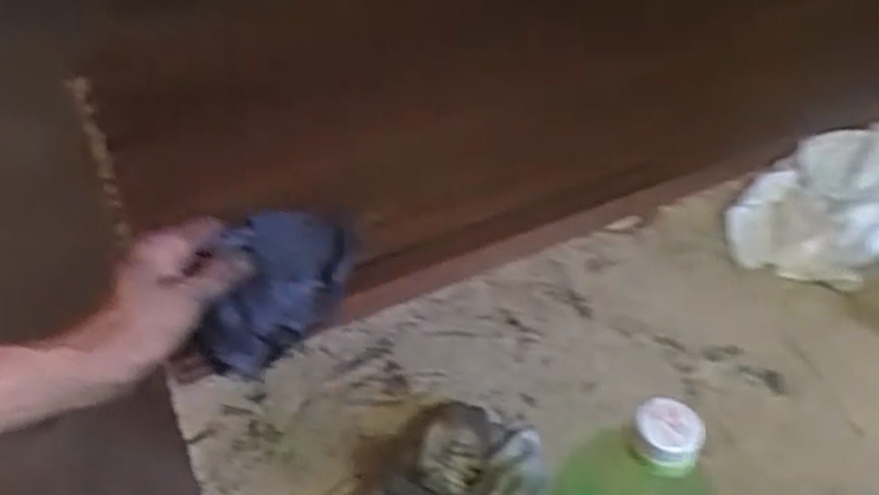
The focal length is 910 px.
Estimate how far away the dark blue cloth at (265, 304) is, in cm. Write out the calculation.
Endpoints: (302, 211), (251, 377)
Physical size ≈ 11.3 cm
Size in the image = √((302 - 251)² + (377 - 211)²) = 174 px
Depth = focal length · physical size / size in the image = 910 · 11.3 / 174 = 59.1 cm
